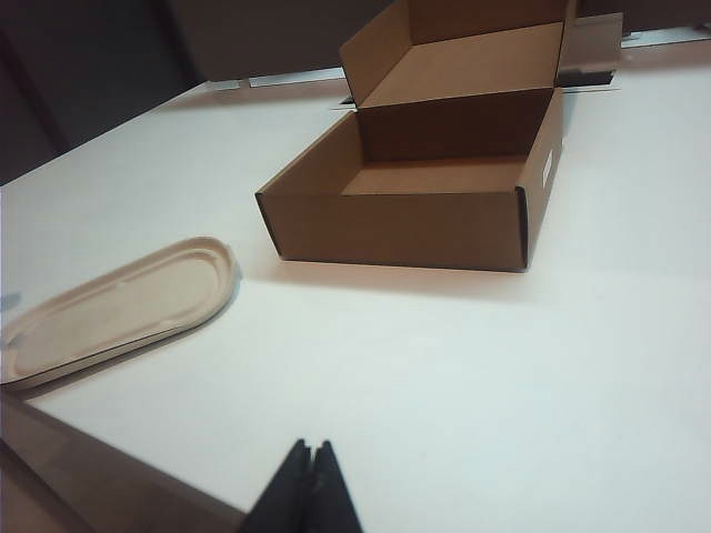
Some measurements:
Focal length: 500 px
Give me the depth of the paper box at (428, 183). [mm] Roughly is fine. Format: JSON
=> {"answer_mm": 480}
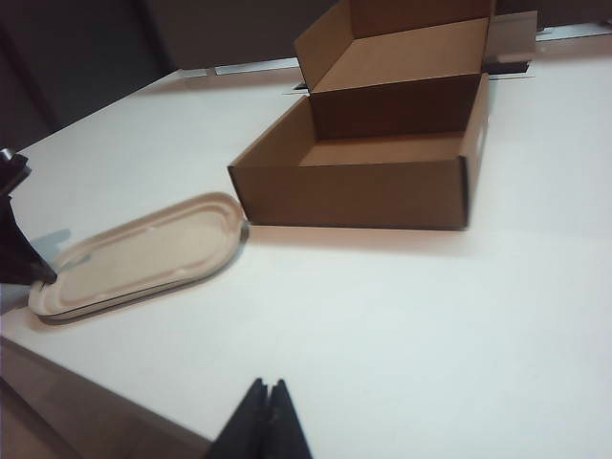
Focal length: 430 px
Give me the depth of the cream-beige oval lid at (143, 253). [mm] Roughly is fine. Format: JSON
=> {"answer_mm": 408}
